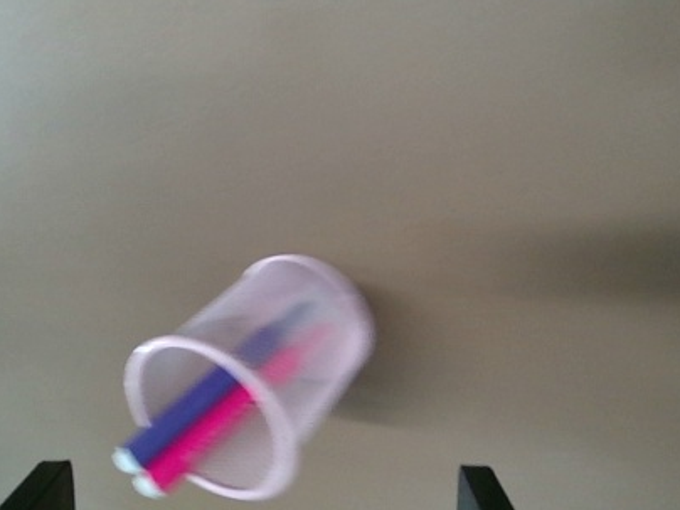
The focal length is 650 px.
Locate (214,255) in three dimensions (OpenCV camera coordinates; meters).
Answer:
(-0.072, 0.000, 0.371)

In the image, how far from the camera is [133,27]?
32.9cm

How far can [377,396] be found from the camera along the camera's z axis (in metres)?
0.365

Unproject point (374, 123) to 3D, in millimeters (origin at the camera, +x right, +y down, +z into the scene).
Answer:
(15, -60, 295)

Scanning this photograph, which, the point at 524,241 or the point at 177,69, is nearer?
the point at 524,241

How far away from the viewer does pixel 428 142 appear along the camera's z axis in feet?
0.947

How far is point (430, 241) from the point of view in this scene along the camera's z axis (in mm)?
309

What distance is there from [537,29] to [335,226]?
132 mm

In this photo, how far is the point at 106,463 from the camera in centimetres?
52.3

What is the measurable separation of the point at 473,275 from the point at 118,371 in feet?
0.914

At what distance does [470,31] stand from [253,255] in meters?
0.166

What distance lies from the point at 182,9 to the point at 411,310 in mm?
187

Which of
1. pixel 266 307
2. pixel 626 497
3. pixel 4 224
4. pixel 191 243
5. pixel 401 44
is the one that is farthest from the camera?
pixel 4 224

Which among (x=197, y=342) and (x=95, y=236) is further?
(x=95, y=236)

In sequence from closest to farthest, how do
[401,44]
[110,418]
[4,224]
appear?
[401,44] < [4,224] < [110,418]

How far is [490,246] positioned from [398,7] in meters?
0.112

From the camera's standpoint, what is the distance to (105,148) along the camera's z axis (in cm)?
37.3

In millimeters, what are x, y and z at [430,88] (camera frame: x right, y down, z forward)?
(38, -71, 278)

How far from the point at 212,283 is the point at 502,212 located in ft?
0.580

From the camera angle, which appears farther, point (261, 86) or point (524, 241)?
point (261, 86)

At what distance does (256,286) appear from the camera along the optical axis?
315 millimetres

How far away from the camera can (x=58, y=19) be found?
1.140 ft

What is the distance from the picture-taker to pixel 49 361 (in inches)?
19.52
